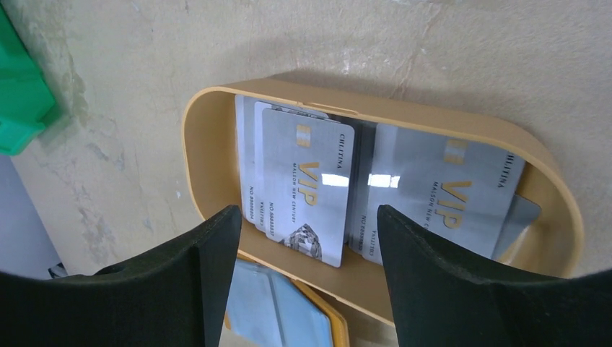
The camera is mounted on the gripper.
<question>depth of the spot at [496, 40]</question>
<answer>0.126 metres</answer>
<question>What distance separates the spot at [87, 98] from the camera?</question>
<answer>0.302 metres</answer>
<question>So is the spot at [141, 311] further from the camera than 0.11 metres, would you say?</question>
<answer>No</answer>
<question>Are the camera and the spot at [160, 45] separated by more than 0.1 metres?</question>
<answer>Yes</answer>
